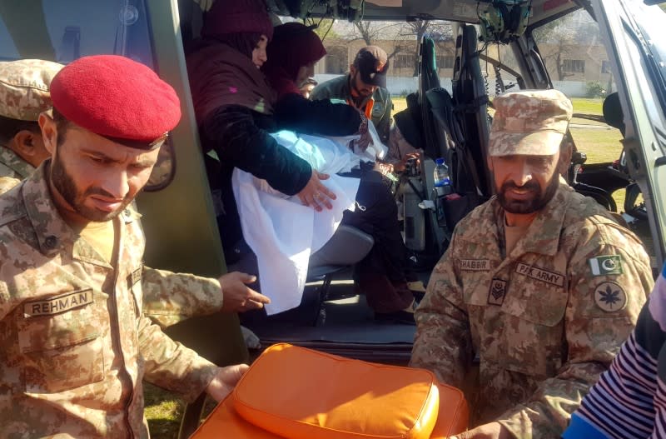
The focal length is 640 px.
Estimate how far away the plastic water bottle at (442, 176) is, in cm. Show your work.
Edge pixels: (437, 158), (445, 195)
True span ≈ 23.5 cm
Span in pixels = √((445 − 437)² + (195 − 158)²) = 38 px
Distance from the camera = focal length × true span / span in pixels = 640 × 23.5 / 38 = 395.8 cm
